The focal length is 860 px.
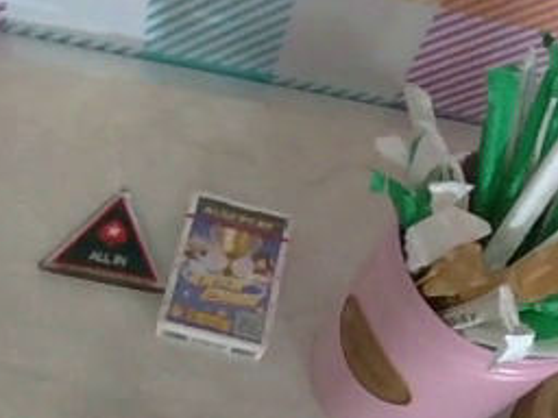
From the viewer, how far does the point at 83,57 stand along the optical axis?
0.571 m

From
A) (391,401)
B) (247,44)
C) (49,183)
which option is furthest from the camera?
(247,44)

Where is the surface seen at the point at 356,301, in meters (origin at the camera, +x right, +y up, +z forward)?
(0.037, -0.044, 0.400)

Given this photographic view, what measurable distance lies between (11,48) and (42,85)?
0.131ft

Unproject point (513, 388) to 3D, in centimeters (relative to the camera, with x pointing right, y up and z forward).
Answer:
(10.3, -7.9, 36.4)

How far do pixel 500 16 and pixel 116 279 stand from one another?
285 millimetres

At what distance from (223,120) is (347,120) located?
0.279 ft

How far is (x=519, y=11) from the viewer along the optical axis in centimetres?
53.6

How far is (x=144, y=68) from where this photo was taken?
580mm

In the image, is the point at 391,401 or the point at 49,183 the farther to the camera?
the point at 49,183

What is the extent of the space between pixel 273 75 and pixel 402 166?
0.982ft

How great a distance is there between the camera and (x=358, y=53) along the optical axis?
57.6 centimetres

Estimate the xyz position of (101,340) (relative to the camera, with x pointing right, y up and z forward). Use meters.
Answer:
(-0.095, -0.071, 0.464)

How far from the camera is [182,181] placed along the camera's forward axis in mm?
527

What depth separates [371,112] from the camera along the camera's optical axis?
604 millimetres

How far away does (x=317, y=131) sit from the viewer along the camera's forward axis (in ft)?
1.864

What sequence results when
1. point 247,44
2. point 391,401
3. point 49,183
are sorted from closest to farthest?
point 391,401 < point 49,183 < point 247,44

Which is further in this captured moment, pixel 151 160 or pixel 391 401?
pixel 151 160

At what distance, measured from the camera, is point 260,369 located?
474 mm

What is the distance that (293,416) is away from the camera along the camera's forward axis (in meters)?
0.463

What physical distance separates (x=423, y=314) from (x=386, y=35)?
0.269m

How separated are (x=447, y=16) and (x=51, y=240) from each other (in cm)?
27.8
